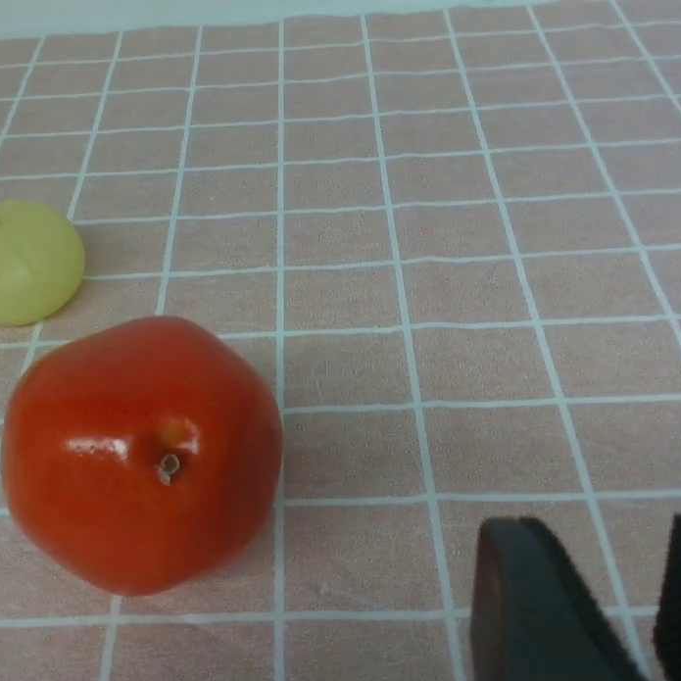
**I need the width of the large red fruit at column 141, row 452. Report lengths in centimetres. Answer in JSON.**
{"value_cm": 7.7}

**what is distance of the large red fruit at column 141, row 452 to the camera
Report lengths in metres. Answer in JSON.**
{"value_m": 0.217}

